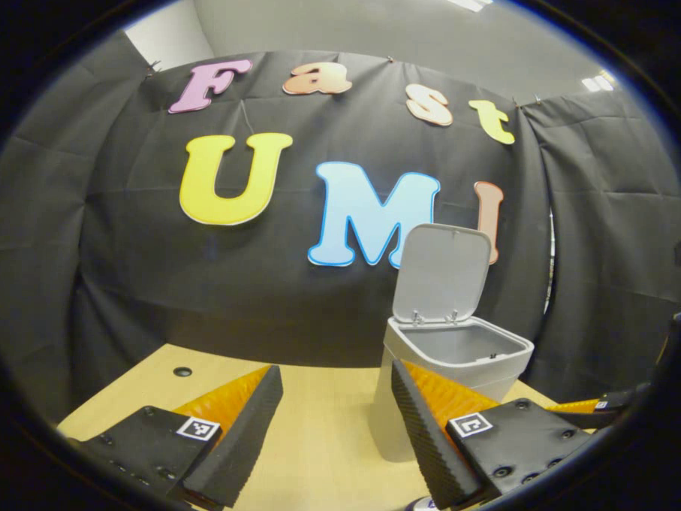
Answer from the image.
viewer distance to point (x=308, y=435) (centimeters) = 38.9
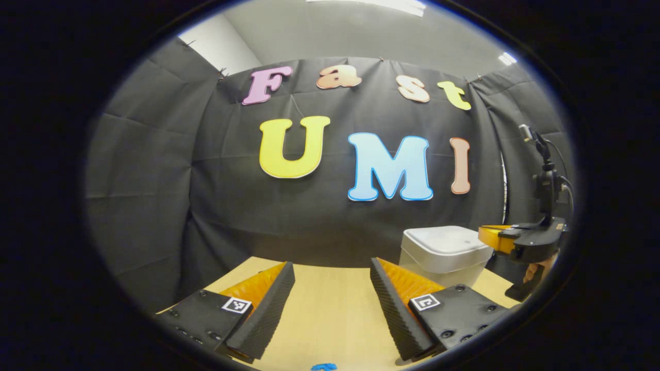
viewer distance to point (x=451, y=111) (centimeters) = 72.7
